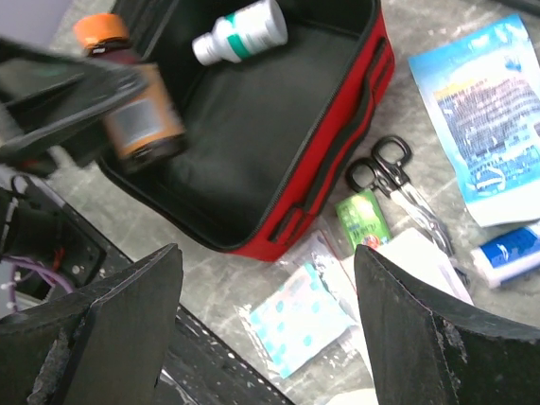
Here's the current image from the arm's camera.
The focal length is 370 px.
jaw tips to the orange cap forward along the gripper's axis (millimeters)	170
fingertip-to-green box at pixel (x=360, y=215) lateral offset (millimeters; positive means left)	-74
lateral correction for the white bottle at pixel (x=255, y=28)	left
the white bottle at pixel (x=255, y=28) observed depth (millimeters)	377
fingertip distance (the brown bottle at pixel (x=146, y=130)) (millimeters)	138
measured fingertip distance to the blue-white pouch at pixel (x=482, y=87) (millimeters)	274
